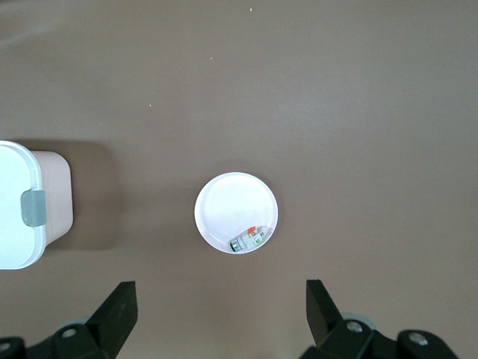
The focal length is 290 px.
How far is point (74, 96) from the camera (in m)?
0.641
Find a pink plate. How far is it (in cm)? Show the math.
Location: (224, 206)
Edges: (198, 194), (273, 231)
Span in the image = √((273 − 198)² + (231 − 194)²) = 84 px
Real span ≈ 18.6 cm
Distance from the camera = focal length × real span ÷ span in the image = 290 × 18.6 ÷ 84 = 64.2 cm
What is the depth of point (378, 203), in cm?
63.9
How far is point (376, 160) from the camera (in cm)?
62.8
